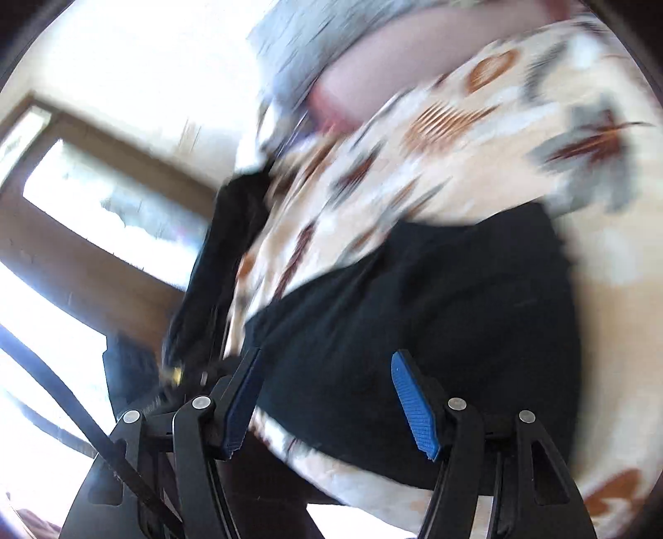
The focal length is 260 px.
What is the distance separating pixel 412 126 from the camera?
339 millimetres

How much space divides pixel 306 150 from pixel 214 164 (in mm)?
869

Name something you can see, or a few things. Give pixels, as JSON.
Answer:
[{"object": "pants", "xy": [435, 298]}, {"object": "bright window", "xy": [103, 199]}]

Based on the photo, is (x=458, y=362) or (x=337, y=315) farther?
(x=337, y=315)

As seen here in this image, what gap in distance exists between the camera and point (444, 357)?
0.154 meters

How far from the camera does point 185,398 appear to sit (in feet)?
0.517

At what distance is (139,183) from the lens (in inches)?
39.62

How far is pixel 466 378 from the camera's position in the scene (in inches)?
5.38

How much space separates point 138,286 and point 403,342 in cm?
121.9

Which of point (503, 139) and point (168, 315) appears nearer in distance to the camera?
point (503, 139)

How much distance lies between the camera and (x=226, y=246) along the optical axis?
0.674m

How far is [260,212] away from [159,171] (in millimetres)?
897

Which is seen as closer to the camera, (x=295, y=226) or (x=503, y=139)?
(x=503, y=139)

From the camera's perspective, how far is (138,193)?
100.5 cm

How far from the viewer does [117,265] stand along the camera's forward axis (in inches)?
35.25

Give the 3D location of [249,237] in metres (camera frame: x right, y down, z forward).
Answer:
(-0.223, -0.136, 0.694)

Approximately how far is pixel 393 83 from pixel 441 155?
1.199 ft

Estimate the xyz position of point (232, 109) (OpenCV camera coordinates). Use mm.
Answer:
(-436, -803, 901)
